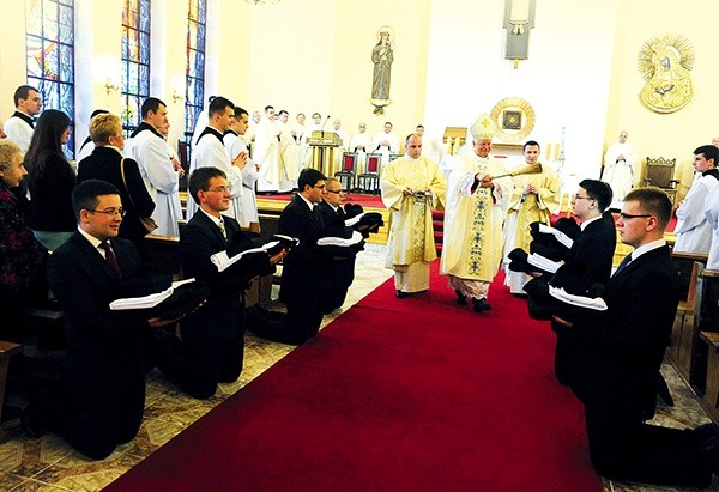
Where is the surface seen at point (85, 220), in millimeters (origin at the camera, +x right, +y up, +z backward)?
(-1383, 127, -3117)

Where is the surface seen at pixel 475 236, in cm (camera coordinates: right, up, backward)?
(128, 11, -684)

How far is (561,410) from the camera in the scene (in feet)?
13.4

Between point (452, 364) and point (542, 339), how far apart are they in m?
1.27

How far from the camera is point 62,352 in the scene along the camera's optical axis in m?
3.51

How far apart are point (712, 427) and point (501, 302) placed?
397cm

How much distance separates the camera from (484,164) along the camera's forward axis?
22.9 ft

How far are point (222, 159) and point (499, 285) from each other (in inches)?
160

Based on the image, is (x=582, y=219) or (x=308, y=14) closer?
(x=582, y=219)

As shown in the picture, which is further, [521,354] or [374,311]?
[374,311]

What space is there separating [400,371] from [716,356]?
2.09 m

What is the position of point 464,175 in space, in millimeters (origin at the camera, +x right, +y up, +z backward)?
(1149, 775, -6762)

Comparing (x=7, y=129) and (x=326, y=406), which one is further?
(x=7, y=129)

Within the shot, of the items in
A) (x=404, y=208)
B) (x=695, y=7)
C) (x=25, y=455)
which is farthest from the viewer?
(x=695, y=7)

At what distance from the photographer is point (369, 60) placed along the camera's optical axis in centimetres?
1841

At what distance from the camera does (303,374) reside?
446 cm

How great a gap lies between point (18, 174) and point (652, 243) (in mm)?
3522

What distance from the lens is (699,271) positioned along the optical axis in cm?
465

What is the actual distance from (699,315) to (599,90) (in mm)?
12736

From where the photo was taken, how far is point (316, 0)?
1789 centimetres

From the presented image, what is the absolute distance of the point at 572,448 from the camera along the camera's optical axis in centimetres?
354

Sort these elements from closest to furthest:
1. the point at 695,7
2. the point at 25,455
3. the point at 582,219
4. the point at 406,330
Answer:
the point at 25,455
the point at 582,219
the point at 406,330
the point at 695,7

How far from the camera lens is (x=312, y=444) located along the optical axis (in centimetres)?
340
